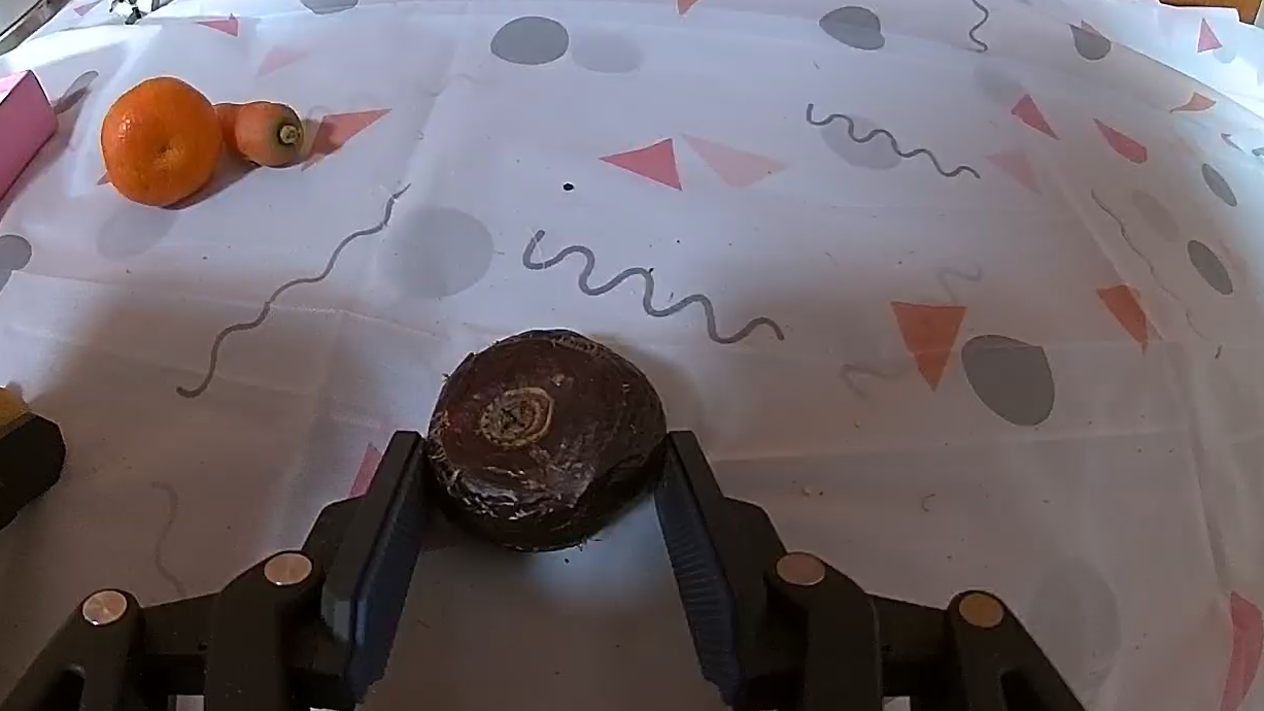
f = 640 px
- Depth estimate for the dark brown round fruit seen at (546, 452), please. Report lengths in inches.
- Approx. 4.1 in
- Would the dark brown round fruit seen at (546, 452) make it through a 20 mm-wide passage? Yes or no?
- No
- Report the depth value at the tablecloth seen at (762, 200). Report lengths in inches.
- Approx. 6.9 in
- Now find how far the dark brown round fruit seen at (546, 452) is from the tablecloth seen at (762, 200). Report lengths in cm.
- Approx. 10.8 cm
